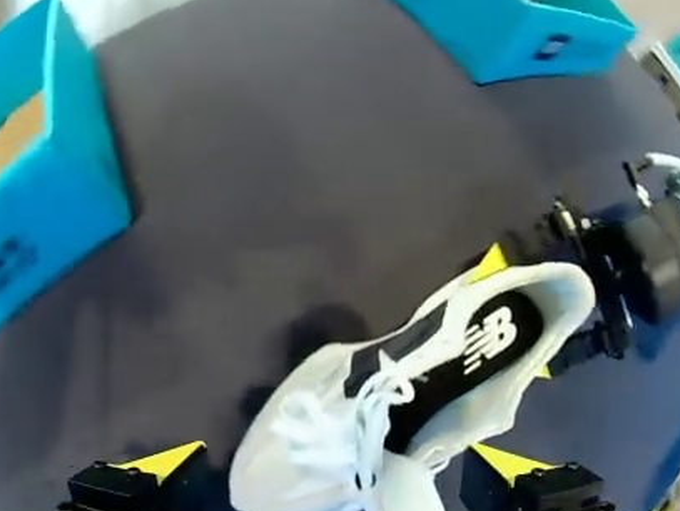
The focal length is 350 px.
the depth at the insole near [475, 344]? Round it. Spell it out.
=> Twenty-five centimetres
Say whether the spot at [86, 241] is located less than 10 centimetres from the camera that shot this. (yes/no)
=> No
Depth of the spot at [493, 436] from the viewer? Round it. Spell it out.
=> Twenty-seven centimetres
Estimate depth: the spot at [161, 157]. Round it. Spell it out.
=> Thirty-one centimetres
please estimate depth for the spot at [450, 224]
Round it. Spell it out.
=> Thirty-two centimetres
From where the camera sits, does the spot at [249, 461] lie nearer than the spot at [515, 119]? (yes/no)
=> Yes
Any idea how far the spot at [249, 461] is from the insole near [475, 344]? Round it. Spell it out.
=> Nineteen centimetres
